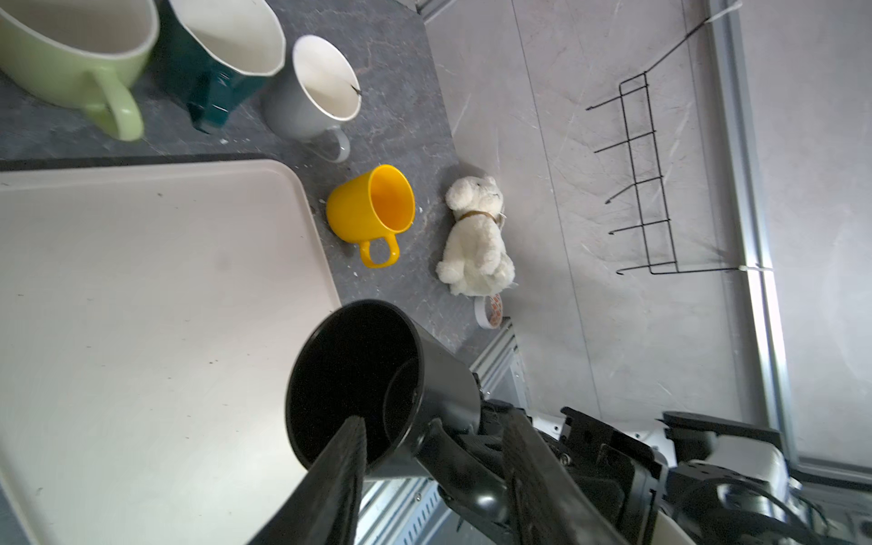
[request] Is the breadth of the yellow mug smaller than 10 in?
[A] No
[B] Yes
[reply] [B]
[request] camera to the yellow mug distance pls
[A] 14 in
[B] 30 in
[reply] [A]
